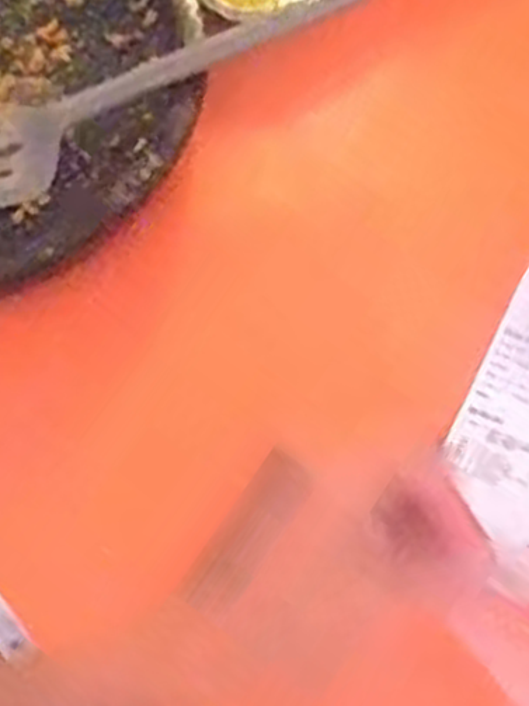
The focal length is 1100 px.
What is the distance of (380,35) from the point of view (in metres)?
0.79

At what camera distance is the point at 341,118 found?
30.79 inches

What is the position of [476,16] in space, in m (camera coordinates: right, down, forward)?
(0.157, -0.250, 0.805)

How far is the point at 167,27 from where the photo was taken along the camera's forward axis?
710mm

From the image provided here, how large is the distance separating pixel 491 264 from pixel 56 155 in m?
0.34

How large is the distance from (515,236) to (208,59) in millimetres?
307

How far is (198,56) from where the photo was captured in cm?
67.8

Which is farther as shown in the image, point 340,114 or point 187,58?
point 340,114

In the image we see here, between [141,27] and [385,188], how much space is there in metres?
0.21

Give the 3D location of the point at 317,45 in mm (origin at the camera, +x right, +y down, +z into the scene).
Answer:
(38, -217, 767)

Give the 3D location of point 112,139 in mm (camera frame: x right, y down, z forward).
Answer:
(-94, -133, 680)

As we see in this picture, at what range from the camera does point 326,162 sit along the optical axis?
77.9 cm

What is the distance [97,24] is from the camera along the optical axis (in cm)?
73.3

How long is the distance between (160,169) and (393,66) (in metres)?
0.22

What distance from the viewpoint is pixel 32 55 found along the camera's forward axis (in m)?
0.73

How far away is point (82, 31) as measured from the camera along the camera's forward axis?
2.410 feet

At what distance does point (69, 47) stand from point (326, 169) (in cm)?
19.5

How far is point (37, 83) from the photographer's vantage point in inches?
28.35

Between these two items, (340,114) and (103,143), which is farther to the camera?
(340,114)

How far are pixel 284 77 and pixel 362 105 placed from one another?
0.218ft
